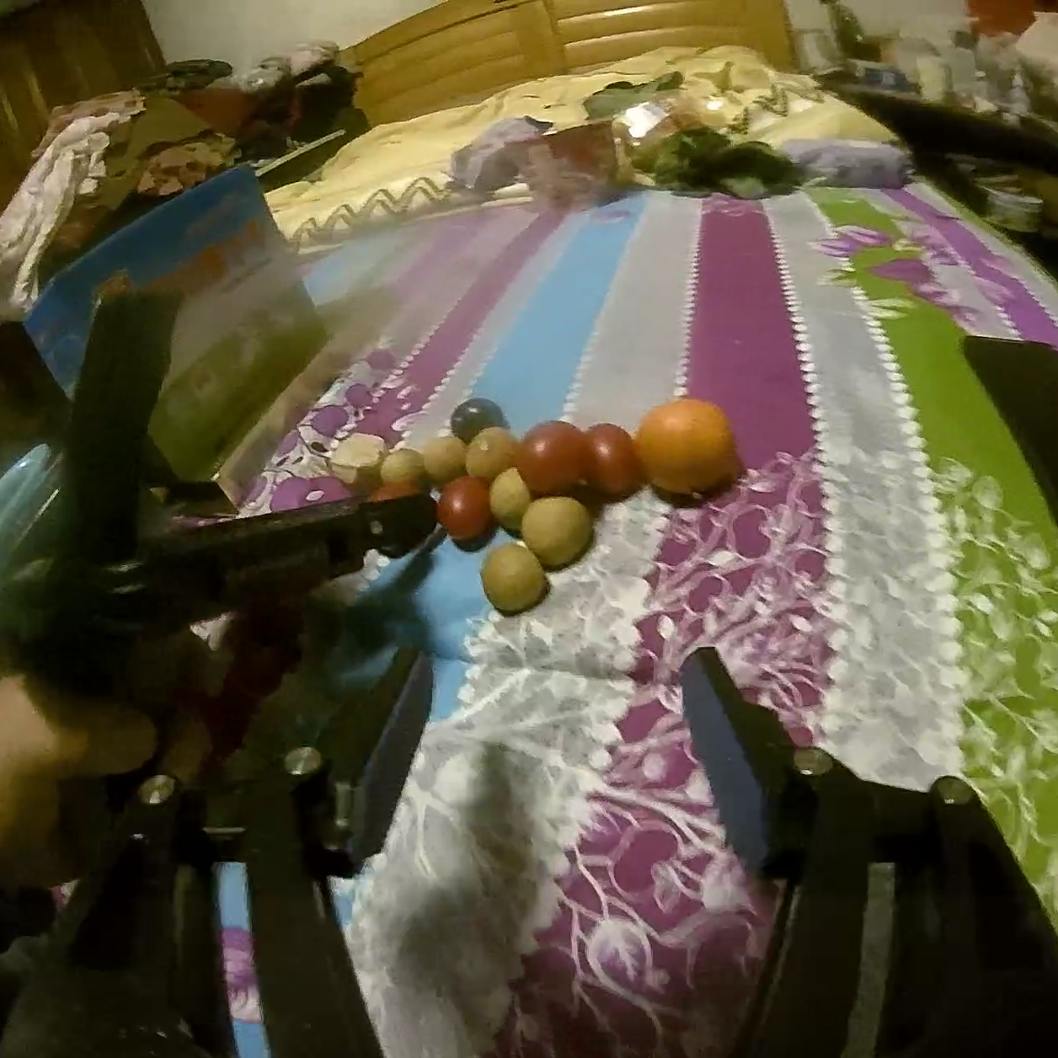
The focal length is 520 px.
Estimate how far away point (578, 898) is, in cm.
11.7
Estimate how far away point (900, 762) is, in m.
0.113
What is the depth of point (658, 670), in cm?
15.7
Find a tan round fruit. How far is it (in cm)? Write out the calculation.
Location: (513, 575)
Opposite edges: (498, 546), (526, 609)
Size in the image = sqrt((526 - 498)^2 + (609 - 546)^2) = 69 px
Actual size: about 2.5 cm
Distance from the camera = focal length * actual size / size in the image = 520 * 2.5 / 69 = 18.8 cm
